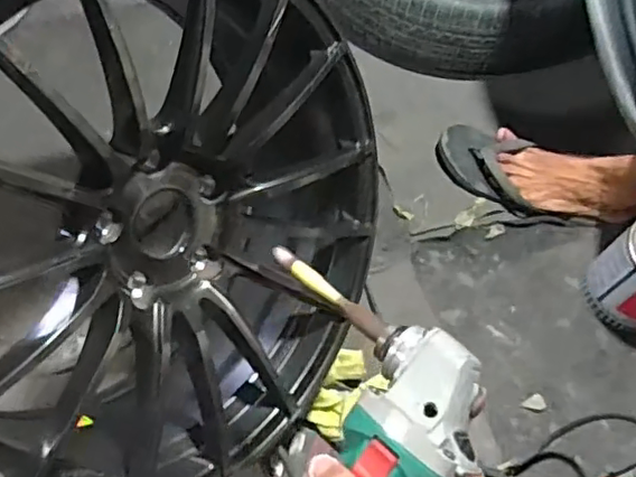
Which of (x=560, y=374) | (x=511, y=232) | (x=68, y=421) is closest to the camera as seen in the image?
(x=68, y=421)

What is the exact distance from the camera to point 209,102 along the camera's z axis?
535mm

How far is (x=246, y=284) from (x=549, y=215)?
0.464 meters

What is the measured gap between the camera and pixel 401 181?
95.3 centimetres

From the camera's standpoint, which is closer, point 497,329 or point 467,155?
point 497,329

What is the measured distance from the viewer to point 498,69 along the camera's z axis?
1.154 m

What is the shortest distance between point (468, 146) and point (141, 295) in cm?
58.7

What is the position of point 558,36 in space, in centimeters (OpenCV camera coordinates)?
(39.9, -34.1, 105.4)

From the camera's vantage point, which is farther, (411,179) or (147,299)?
(411,179)

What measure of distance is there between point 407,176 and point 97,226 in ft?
1.816

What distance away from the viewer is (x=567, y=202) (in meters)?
0.915

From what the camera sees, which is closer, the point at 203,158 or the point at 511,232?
the point at 203,158

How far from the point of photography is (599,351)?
0.861m

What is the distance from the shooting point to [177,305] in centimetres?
55.2

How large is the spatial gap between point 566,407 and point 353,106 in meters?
0.467

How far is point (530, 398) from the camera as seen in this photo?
0.816 m

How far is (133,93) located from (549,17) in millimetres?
815

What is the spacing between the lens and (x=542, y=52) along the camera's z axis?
109.0cm

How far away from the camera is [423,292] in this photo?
0.867 m

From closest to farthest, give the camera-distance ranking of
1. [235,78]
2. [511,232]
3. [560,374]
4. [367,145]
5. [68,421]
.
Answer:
[68,421], [235,78], [367,145], [560,374], [511,232]

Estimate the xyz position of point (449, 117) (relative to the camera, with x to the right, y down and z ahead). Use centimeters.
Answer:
(20.9, -19.8, 101.3)

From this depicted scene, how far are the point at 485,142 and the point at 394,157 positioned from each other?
13.5cm

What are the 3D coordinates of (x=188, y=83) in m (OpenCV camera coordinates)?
(-0.106, -0.128, 0.502)
